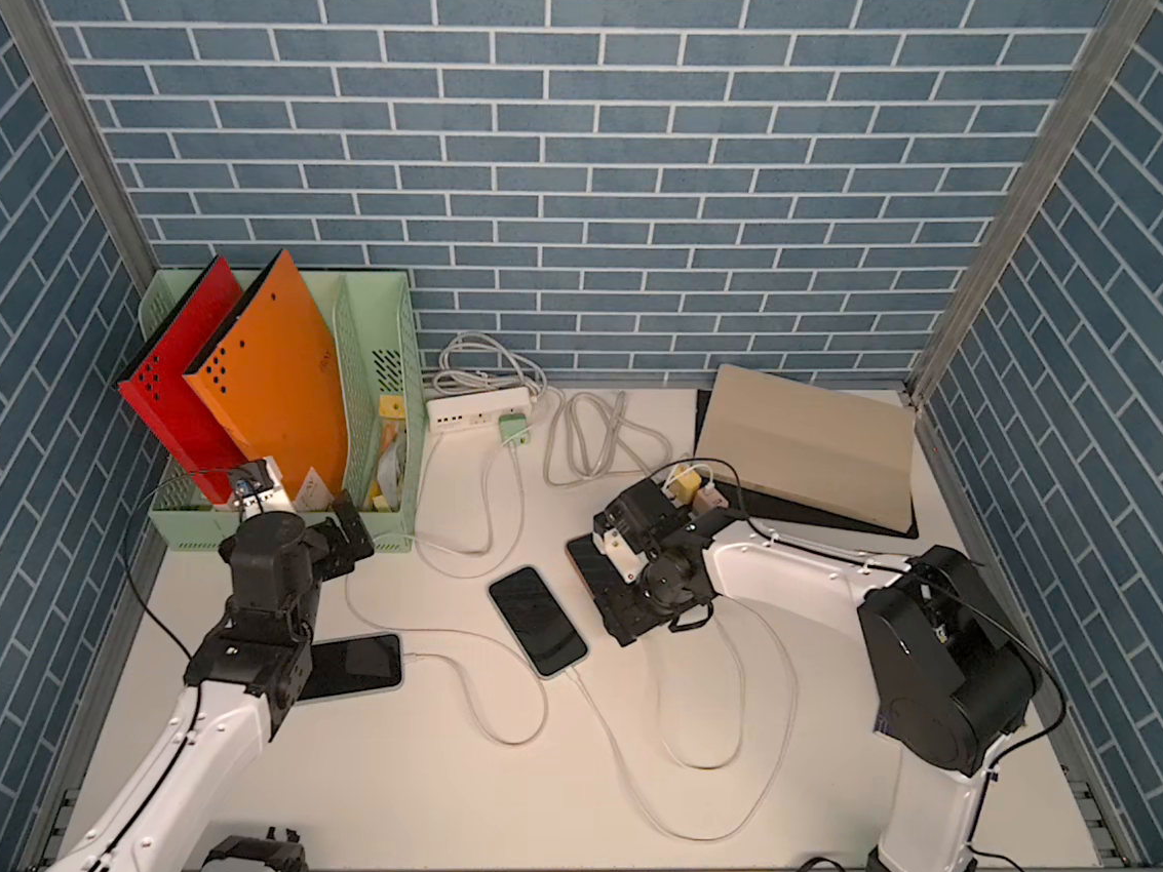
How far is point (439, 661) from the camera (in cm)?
93.6
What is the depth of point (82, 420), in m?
0.942
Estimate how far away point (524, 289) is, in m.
1.129
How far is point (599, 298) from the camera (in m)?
1.136
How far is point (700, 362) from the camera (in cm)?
124.8
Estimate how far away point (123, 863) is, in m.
0.437
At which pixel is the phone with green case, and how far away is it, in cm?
(531, 618), 96.7 cm
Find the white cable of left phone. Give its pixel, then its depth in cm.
(476, 634), 96.2 cm
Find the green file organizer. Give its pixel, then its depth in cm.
(164, 294), 100.2 cm
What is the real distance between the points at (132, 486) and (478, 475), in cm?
48.6
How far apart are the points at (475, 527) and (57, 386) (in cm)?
54.3
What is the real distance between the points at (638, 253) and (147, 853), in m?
0.898
